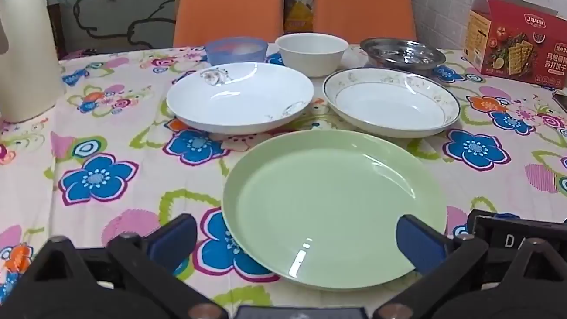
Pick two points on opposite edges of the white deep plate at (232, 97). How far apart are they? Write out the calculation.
Real size: about 17.0 cm
Opposite edges: (167, 104), (313, 93)
Apparent size = sqrt((313 - 167)^2 + (104 - 93)^2) = 146 px
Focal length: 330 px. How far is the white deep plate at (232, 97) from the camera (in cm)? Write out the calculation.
Distance = focal length * real size / apparent size = 330 * 17.0 / 146 = 38.4 cm
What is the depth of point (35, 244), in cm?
19.2
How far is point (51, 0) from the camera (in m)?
1.245
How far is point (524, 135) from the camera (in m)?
0.370
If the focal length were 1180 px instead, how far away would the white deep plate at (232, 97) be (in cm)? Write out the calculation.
Distance = focal length * real size / apparent size = 1180 * 17.0 / 146 = 137.4 cm
